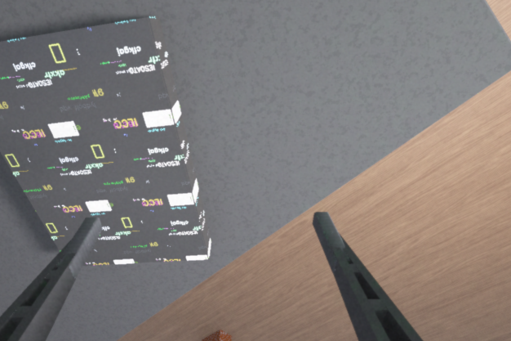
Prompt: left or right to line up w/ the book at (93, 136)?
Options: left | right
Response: left

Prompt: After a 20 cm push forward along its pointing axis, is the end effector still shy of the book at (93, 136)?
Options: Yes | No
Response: No

